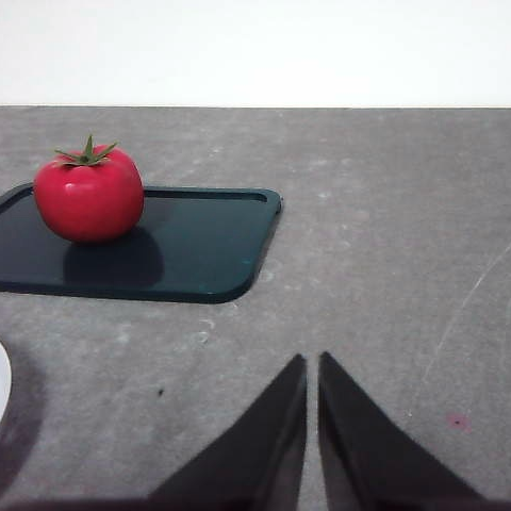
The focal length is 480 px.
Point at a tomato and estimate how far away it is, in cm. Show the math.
Location: (89, 197)
Opposite edges: (70, 151), (110, 238)
Apparent span = sqrt((110 - 70)^2 + (238 - 151)^2) = 96 px
True span ≈ 7.5 cm
Distance = focal length * true span / apparent span = 480 * 7.5 / 96 = 37.5 cm
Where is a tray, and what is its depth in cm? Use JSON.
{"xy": [195, 251], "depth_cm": 37.8}
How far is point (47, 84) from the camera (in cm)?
72.0
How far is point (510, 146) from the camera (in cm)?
54.6
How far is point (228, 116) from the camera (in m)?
0.664
